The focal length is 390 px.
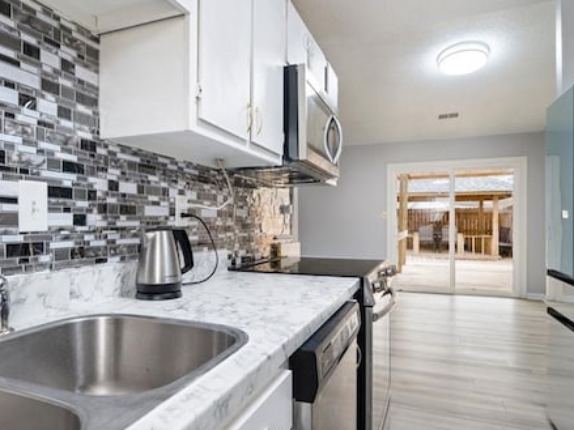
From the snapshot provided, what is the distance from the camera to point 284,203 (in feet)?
10.5

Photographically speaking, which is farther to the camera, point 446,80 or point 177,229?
point 446,80

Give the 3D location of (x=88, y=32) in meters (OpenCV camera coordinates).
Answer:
(-0.62, -0.57, 1.15)

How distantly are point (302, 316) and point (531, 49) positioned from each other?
3274 millimetres

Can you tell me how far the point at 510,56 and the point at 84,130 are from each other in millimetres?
3472

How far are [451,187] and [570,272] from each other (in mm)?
4589

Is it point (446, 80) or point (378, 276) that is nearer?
point (378, 276)

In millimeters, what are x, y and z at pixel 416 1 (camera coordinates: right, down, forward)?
(742, -1252, 2432)

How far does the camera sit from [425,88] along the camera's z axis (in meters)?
4.08

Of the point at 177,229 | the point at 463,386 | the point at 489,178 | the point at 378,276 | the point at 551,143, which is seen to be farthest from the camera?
the point at 489,178

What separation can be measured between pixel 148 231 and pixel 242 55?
70cm

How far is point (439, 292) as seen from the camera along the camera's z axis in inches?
247

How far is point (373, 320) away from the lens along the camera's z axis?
1.68 metres

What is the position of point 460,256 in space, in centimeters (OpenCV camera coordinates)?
(267, 67, 644)

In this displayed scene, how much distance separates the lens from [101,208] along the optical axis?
1178 millimetres

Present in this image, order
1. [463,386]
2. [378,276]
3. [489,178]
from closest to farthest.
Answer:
[378,276] → [463,386] → [489,178]

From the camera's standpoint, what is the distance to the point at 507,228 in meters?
6.41

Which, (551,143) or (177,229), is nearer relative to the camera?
(177,229)

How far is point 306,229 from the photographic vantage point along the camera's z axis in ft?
22.6

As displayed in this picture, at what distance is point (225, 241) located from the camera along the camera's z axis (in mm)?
2081

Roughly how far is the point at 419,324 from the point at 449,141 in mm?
3222

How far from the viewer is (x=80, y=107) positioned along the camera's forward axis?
1104mm

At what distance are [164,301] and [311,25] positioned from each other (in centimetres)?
218
